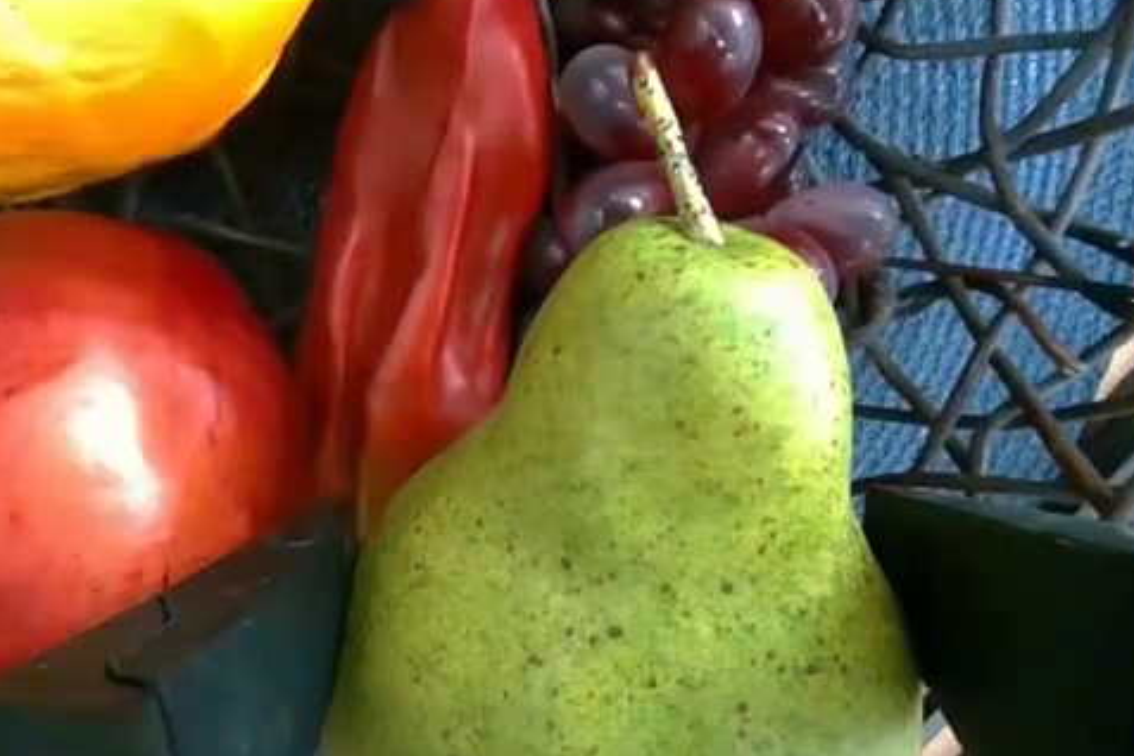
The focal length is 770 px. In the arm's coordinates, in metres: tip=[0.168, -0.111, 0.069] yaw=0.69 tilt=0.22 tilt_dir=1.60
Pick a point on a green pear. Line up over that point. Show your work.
Green pear: pixel (631, 536)
Spot straight below the gripper: (613, 521)
Gap right in the picture ≈ -0.003 m
Gap up in the picture ≈ 0.008 m
Picture right, in the arm's axes = (cos(yaw), sin(yaw)) = (cos(0.69), sin(0.69)) = (0.771, 0.637)
Picture up, in the arm's axes = (-sin(yaw), cos(yaw)) = (-0.637, 0.771)
Move = gap right × picture right + gap up × picture up = -0.003 × (0.771, 0.637) + 0.008 × (-0.637, 0.771) = (-0.007, 0.004) m
Goal = tip + move = (0.168, -0.111) + (-0.007, 0.004) = (0.161, -0.107) m
Length of the move = √((-0.007)² + 0.004²) = 0.008 m
Lined up before moving (within 0.02 m)? 0.008 < 0.02, so yes
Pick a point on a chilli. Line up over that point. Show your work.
Chilli: pixel (429, 227)
Spot straight below the gripper: (613, 521)
Gap right in the picture ≈ -0.025 m
Gap up in the picture ≈ 0.041 m
Picture right, in the arm's axes = (cos(yaw), sin(yaw)) = (cos(0.69), sin(0.69)) = (0.771, 0.637)
Picture up, in the arm's axes = (-sin(yaw), cos(yaw)) = (-0.637, 0.771)
Move = gap right × picture right + gap up × picture up = -0.025 × (0.771, 0.637) + 0.041 × (-0.637, 0.771) = (-0.045, 0.016) m
Goal = tip + move = (0.168, -0.111) + (-0.045, 0.016) = (0.123, -0.095) m
Length of the move = √((-0.045)² + 0.016²) = 0.048 m
Lined up before moving (within 0.02 m)? 0.048 ≥ 0.02, so no
